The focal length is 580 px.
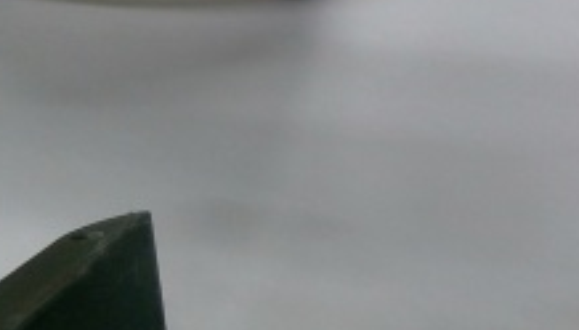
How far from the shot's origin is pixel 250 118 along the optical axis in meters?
0.14

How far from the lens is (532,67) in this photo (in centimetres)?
13.1

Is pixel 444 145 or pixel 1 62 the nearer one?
pixel 444 145

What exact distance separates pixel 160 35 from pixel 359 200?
77mm

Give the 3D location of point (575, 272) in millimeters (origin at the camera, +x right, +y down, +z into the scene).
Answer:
(56, 21, 106)

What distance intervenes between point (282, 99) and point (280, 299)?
51 millimetres

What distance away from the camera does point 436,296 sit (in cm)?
11.1

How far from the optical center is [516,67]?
0.13 meters

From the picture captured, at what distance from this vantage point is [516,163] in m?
0.12

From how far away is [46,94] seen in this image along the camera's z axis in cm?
16.6

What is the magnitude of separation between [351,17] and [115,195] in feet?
0.24

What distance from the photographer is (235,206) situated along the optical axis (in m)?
0.13

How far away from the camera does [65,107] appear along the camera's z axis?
162 millimetres

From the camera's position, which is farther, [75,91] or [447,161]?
[75,91]

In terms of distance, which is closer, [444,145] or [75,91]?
[444,145]

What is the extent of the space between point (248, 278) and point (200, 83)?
0.182ft

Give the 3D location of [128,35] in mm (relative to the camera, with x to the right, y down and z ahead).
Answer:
(-42, -35, 170)

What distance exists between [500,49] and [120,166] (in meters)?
0.10

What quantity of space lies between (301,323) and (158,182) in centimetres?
5.0

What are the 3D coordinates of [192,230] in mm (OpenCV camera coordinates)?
(-21, 15, 134)

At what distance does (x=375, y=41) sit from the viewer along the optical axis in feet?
0.48
